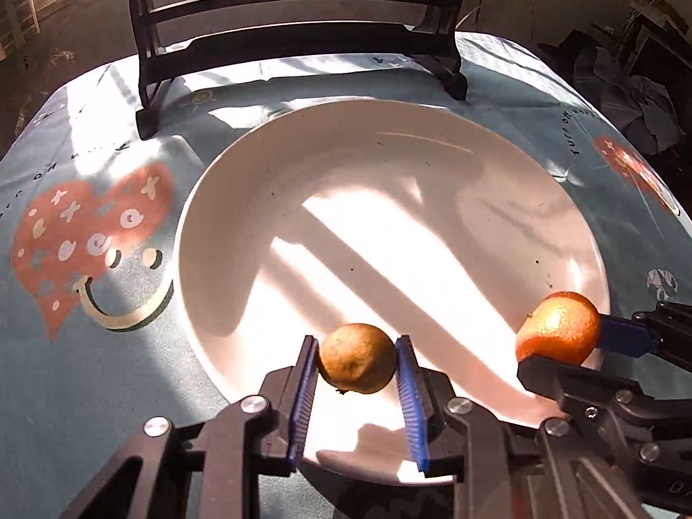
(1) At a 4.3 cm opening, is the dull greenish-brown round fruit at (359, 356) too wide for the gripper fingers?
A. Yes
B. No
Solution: B
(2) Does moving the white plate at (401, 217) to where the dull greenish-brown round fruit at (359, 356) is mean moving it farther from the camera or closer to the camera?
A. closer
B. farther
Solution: A
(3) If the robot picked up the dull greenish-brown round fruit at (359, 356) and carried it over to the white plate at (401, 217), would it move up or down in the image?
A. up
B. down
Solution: A
